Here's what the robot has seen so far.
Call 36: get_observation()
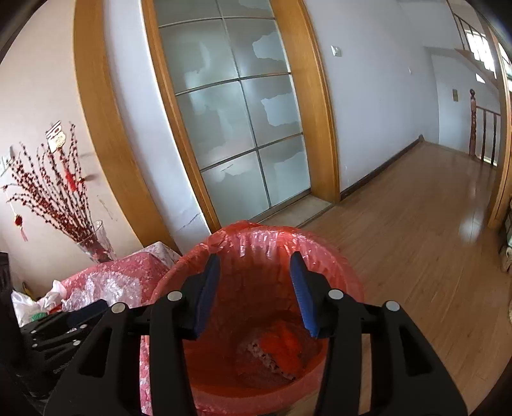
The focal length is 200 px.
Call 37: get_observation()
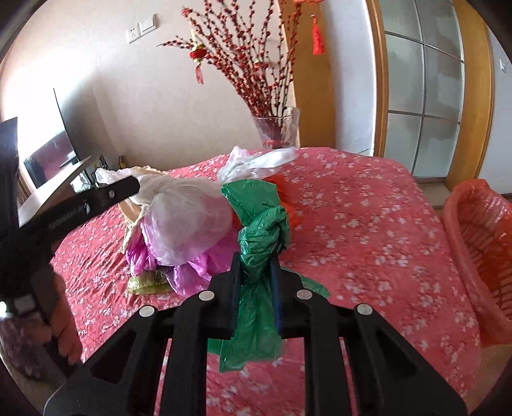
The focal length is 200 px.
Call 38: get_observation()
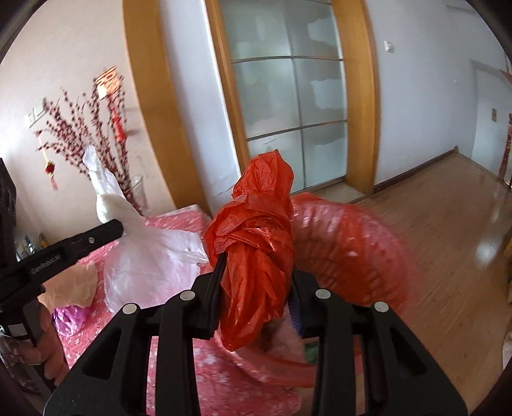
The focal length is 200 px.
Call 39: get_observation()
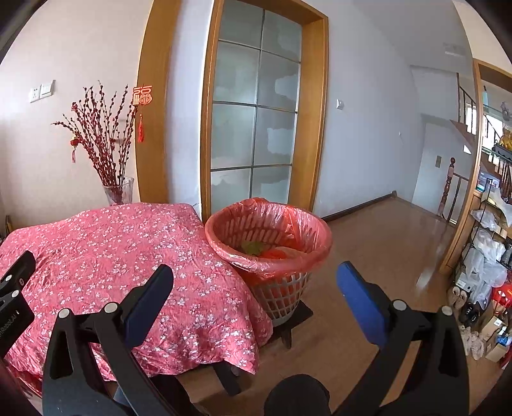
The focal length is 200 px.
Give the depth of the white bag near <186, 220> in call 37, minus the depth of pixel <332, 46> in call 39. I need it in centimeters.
-105.1 cm
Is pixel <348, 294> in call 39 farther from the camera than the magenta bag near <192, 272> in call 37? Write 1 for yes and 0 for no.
0
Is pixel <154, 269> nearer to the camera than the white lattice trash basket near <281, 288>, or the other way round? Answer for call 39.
pixel <154, 269>
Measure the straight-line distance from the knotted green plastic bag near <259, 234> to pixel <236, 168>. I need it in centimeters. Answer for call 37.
about 12.5 cm
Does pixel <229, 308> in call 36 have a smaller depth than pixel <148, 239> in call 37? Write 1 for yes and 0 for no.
0
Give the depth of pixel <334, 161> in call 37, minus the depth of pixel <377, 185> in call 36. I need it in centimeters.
-136.0 cm
